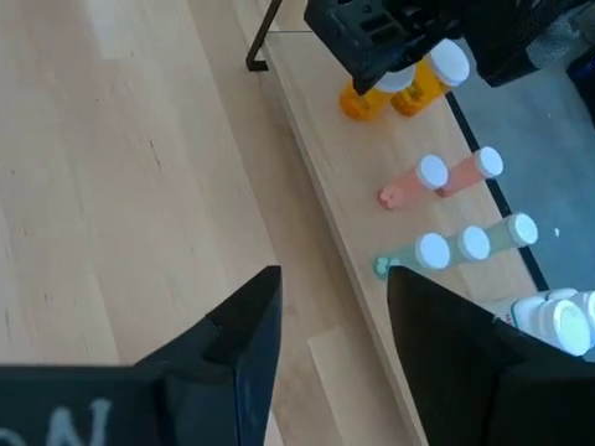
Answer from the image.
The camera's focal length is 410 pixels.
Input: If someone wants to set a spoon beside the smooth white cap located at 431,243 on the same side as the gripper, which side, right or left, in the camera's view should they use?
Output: left
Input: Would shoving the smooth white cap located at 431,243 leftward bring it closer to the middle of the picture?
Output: yes
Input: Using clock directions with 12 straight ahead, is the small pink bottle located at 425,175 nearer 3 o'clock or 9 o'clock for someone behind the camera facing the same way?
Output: 3 o'clock
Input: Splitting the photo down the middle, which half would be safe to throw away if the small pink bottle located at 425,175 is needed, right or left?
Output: left
